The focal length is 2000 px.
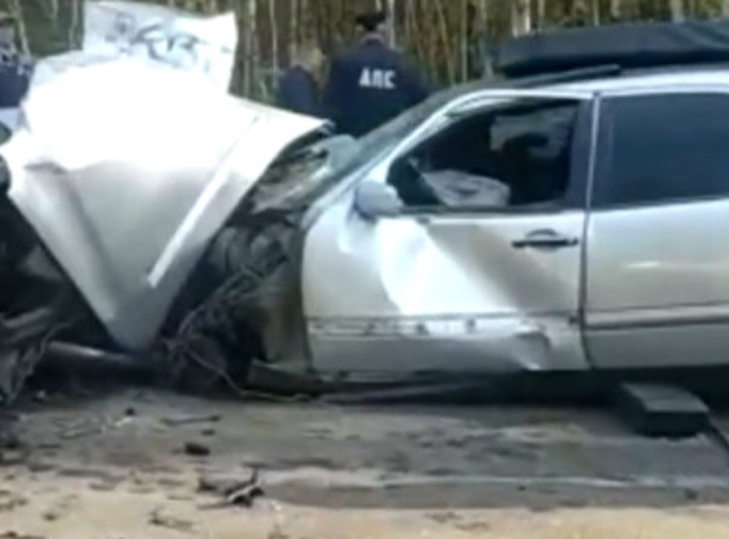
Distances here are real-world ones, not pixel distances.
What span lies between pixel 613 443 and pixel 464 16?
71.4ft

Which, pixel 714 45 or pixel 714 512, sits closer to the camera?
pixel 714 512

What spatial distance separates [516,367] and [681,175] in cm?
103

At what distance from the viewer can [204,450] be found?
7517 mm

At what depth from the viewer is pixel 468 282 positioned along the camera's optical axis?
26.5 feet

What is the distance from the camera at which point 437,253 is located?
8095mm

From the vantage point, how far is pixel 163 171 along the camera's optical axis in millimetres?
8390

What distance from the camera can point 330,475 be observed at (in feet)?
23.3

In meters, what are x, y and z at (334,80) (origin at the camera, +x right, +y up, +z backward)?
(-0.20, 1.25, -13.28)

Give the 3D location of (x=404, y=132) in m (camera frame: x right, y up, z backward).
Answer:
(0.17, 0.57, -8.41)

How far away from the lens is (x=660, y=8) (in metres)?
25.4

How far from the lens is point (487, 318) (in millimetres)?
8051

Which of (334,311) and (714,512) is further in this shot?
(334,311)

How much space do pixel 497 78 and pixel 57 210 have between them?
2047 millimetres

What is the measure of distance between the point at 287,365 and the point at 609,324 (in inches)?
53.2

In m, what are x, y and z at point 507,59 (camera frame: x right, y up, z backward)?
(0.63, 0.92, -8.79)

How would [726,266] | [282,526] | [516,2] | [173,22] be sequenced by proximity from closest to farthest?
1. [282,526]
2. [726,266]
3. [173,22]
4. [516,2]

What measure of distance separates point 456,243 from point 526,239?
0.29 meters

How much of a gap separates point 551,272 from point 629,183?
497 millimetres

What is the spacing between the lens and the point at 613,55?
8559 mm

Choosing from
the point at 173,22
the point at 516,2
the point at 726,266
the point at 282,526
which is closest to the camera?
the point at 282,526

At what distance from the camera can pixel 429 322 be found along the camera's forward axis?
8064 millimetres

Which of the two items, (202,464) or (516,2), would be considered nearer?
(202,464)
